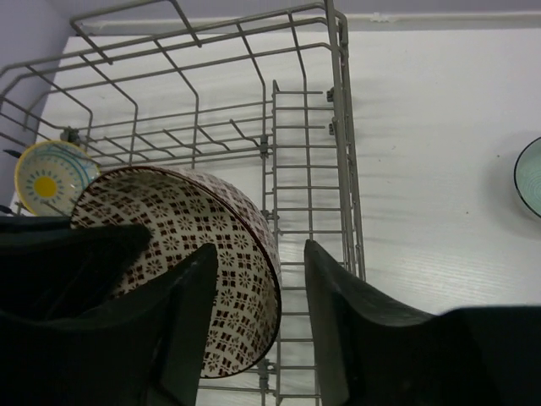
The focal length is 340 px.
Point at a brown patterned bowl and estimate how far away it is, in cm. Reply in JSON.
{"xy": [190, 209], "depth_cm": 19.4}
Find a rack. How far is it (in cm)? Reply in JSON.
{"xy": [216, 97], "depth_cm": 53.4}
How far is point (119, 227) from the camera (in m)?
0.180
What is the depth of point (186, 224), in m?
0.200
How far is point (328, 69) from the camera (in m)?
0.502
